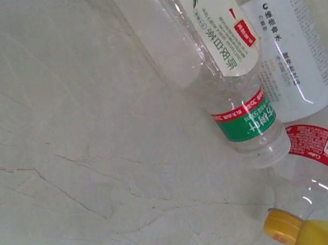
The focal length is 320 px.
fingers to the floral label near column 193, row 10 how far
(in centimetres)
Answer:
14.4 cm
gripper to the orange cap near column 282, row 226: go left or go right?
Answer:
Right
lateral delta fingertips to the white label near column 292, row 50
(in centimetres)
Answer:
Right by 11.6 cm
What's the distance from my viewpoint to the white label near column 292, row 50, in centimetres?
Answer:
23.2 cm
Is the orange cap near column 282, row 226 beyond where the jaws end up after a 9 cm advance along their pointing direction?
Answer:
Yep
